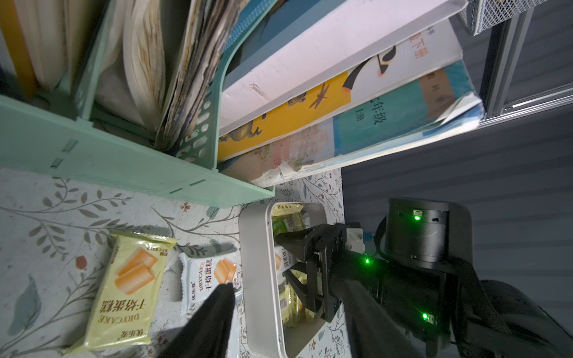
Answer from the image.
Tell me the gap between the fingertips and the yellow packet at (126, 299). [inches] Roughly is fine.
6 in, roughly.
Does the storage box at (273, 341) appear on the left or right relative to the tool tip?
Hmm, left.
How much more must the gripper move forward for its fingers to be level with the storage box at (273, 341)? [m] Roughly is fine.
Something like 0.07 m.
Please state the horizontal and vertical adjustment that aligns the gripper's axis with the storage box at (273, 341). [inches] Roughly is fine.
Go 1 in left and 7 in down.
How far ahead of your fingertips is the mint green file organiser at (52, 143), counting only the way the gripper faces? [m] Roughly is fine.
Close to 0.05 m.
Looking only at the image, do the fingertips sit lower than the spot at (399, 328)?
No.
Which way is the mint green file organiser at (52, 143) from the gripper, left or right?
That's left.
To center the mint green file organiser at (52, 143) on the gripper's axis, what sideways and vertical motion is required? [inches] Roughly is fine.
You'd move 5 in left and 2 in up.
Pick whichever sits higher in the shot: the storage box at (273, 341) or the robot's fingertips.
In the shot, the robot's fingertips appear higher than the storage box at (273, 341).
